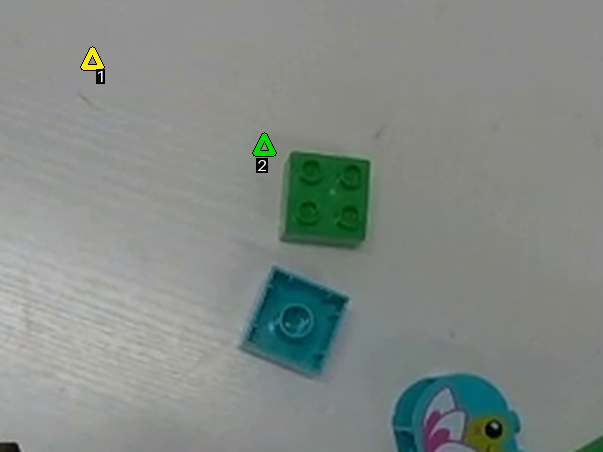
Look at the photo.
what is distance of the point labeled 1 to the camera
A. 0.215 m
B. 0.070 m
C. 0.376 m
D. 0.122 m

C

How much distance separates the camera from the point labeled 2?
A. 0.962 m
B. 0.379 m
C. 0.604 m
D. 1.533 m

B

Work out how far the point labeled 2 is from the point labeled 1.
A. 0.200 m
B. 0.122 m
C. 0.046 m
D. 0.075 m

D

